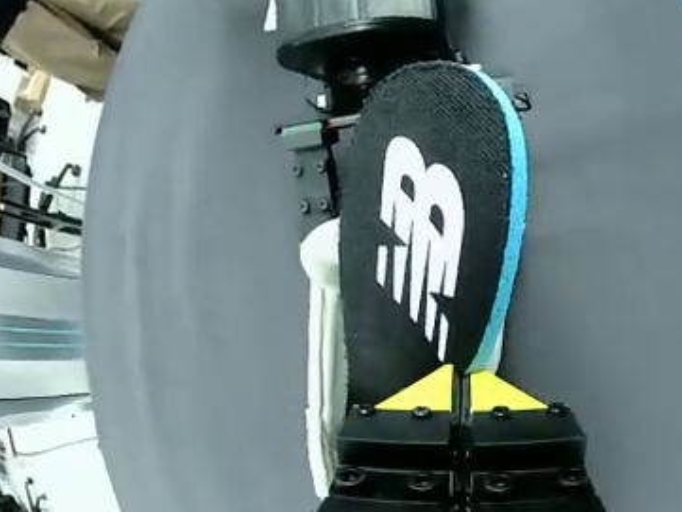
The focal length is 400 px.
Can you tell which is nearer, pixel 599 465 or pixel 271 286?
pixel 599 465

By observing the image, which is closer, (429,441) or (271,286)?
(429,441)

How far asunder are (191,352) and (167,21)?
0.392 metres

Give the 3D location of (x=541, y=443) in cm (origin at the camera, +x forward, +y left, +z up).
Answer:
(6.9, -3.9, -4.1)

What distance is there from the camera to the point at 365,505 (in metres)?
0.070

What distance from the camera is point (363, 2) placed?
108mm

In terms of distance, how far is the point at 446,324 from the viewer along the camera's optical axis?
10.4 cm

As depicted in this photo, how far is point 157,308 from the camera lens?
0.338 m

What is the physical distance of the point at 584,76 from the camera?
0.662 feet

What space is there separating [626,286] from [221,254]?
0.284 m

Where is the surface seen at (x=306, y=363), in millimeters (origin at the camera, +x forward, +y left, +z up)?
(265, 26, -73)

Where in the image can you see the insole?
[426, 220]

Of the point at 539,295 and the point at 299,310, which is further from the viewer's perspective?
the point at 299,310

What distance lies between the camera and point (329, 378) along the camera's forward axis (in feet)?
0.545

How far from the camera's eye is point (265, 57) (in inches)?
12.51

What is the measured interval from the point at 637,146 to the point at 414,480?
228mm

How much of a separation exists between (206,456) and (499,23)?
0.416 metres

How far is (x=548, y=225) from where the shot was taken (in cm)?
20.6
